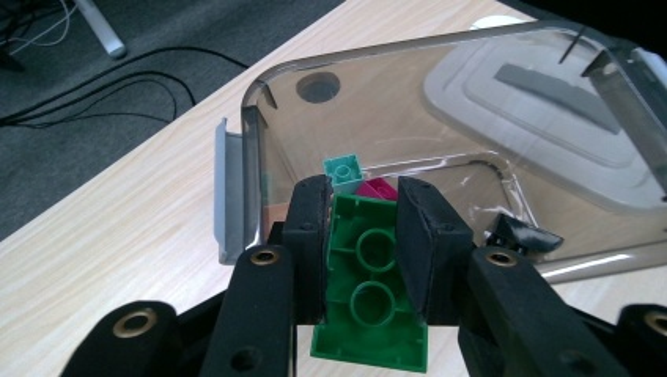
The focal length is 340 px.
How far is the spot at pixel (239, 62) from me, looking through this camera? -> Roughly 1336 millimeters.
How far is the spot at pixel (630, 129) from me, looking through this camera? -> Roughly 204 millimeters.
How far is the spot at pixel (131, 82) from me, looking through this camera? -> Roughly 1331 millimeters.
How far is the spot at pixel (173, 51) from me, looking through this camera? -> Roughly 1395 millimeters.
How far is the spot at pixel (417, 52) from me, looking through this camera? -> Roughly 231 millimeters.
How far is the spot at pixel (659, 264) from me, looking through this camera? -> Roughly 153 millimeters.
